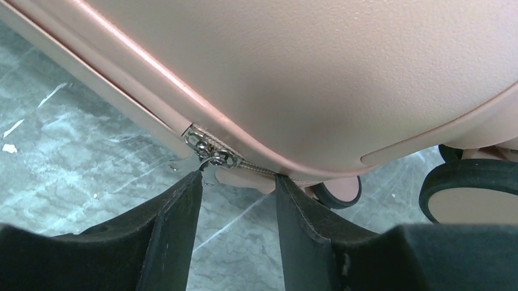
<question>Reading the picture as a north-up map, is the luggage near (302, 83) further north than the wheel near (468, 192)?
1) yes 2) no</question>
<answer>1</answer>
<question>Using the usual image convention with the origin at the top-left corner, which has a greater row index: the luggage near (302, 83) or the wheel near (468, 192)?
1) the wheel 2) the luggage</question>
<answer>1</answer>
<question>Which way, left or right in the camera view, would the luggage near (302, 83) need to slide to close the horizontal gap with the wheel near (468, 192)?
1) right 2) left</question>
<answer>1</answer>
